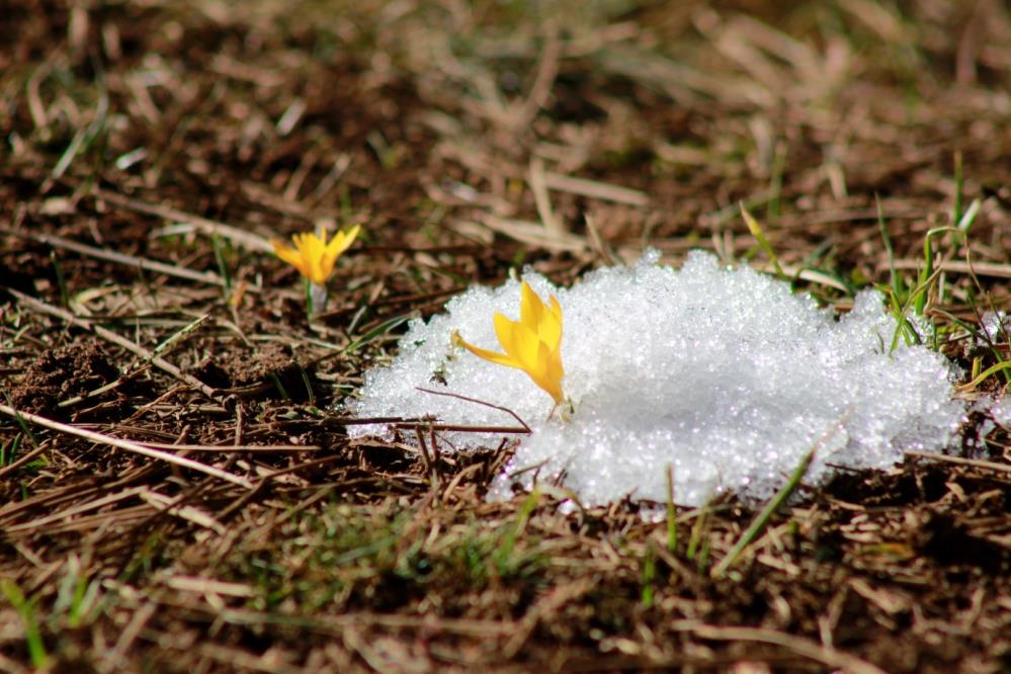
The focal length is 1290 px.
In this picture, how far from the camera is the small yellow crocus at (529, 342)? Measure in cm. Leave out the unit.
38.0
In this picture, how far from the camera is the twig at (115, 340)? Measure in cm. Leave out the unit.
46.3
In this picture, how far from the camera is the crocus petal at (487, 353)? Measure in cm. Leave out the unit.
38.0
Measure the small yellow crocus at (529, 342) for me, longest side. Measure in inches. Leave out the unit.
1.5
